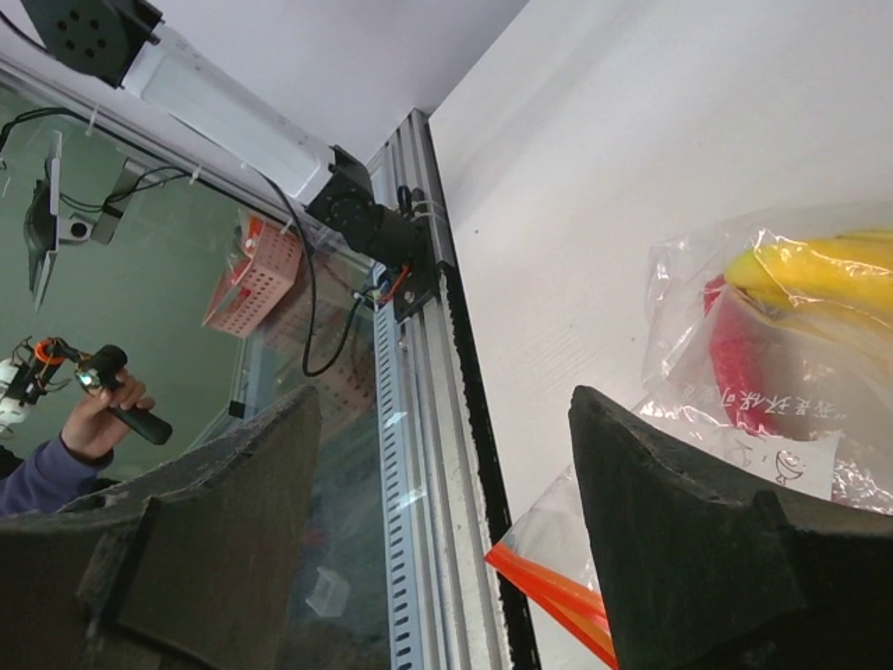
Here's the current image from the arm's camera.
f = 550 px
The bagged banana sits 15 cm from the gripper's fingertips.
